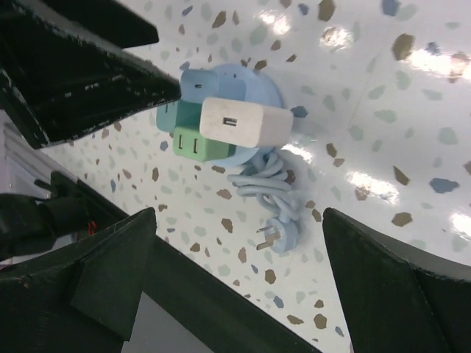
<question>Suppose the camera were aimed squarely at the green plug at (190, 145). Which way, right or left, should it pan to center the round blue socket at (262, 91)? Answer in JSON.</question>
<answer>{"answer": "right"}</answer>
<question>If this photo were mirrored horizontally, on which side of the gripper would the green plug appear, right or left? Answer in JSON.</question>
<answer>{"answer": "right"}</answer>
